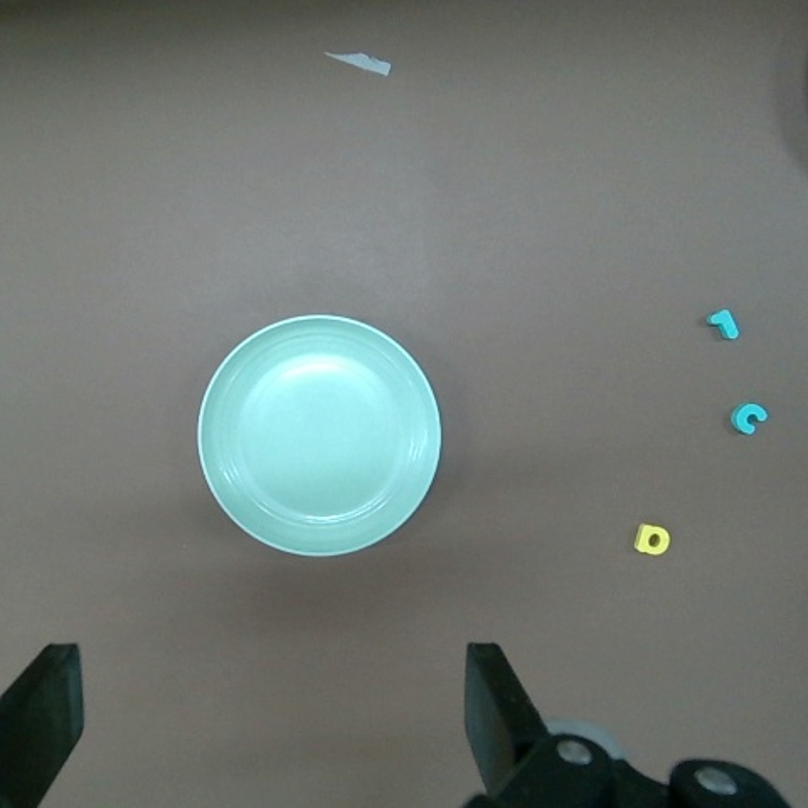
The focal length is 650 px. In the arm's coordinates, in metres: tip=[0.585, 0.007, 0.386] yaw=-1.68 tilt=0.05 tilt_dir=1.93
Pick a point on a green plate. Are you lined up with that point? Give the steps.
Green plate: at (320, 433)
Going straight down, the gripper lands at: (325, 435)
Gap right in the picture ≈ -0.004 m
Gap up in the picture ≈ 0.002 m
Picture right, in the arm's axes = (cos(yaw), sin(yaw)) = (cos(-1.68), sin(-1.68)) = (-0.109, -0.994)
Picture up, in the arm's axes = (-sin(yaw), cos(yaw)) = (0.994, -0.109)
Move = gap right * picture right + gap up * picture up = -0.004 * (-0.109, -0.994) + 0.002 * (0.994, -0.109) = (0.002, 0.004) m
Target = tip + move = (0.585, 0.007) + (0.002, 0.004) = (0.587, 0.011) m
Length of the move = sqrt(0.002^2 + 0.004^2) = 0.004 m
Lined up (within 0.02 m)? 0.004 < 0.02, so yes
